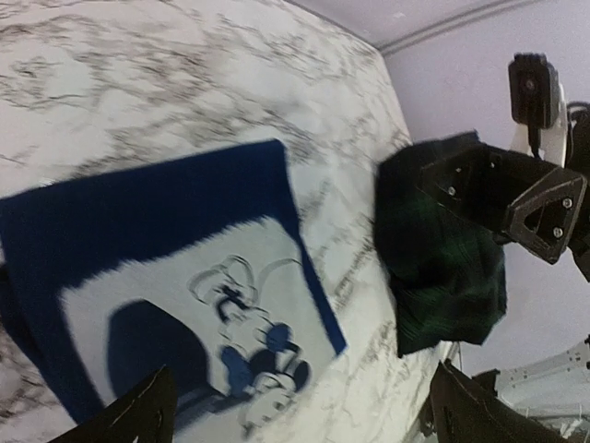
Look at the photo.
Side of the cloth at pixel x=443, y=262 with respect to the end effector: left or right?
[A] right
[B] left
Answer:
A
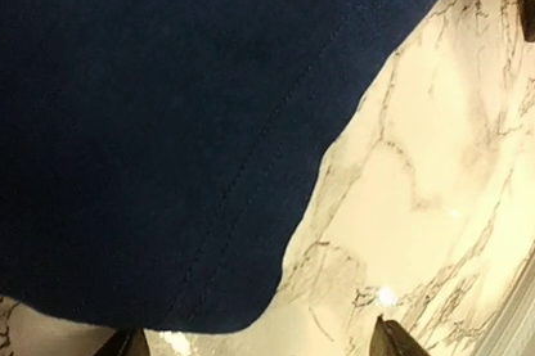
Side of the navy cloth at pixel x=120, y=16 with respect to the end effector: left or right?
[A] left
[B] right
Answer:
A
